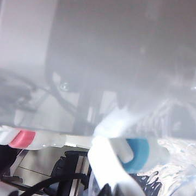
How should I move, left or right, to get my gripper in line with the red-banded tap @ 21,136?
left

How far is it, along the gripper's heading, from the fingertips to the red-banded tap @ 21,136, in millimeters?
76 millimeters

